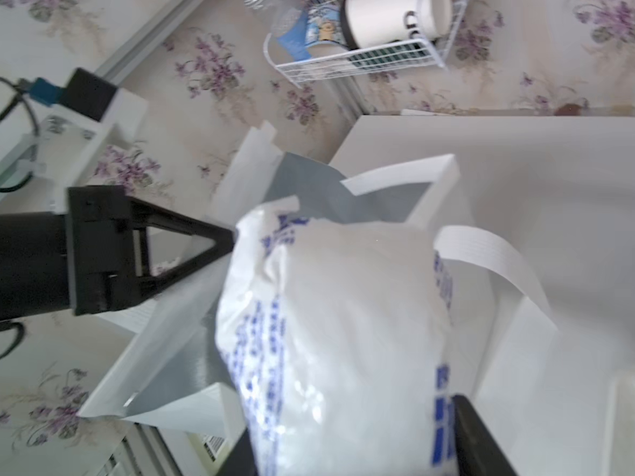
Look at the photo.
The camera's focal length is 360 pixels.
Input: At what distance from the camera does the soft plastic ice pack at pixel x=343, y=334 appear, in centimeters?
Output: 7.0 centimeters
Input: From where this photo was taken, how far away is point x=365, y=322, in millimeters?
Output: 71 millimeters
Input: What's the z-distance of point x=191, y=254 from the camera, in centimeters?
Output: 27.9 centimeters
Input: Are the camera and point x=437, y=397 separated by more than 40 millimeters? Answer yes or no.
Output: Yes
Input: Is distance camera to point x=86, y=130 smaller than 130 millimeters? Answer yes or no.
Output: No
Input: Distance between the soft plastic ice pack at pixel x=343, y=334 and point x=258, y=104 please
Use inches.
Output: 28.6 inches
